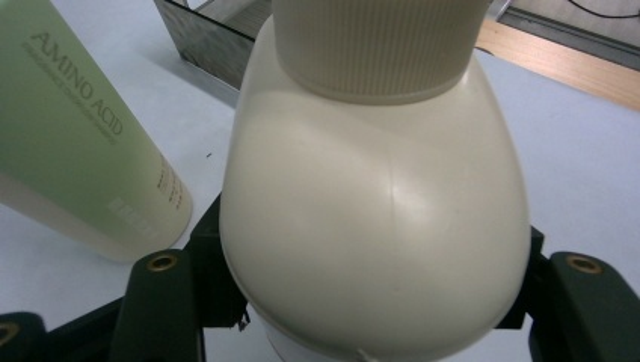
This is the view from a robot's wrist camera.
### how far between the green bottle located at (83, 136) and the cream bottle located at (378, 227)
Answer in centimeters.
approx 14.9 centimeters

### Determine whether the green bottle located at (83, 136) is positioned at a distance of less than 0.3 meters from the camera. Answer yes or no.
yes

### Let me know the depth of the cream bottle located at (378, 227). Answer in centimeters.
Looks like 6.0 centimeters.

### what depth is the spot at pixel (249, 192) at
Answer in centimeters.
It's 6.8 centimeters away.

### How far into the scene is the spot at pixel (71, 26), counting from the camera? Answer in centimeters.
The camera is 38.6 centimeters from the spot at pixel (71, 26).

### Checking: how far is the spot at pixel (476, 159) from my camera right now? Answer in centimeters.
About 6.8 centimeters from the camera.

